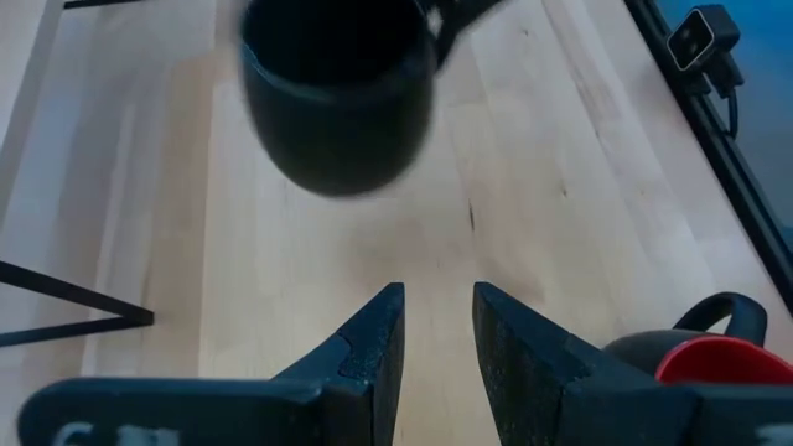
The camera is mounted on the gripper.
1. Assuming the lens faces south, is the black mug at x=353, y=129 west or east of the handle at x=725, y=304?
East
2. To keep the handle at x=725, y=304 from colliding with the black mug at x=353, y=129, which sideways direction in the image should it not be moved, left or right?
Left
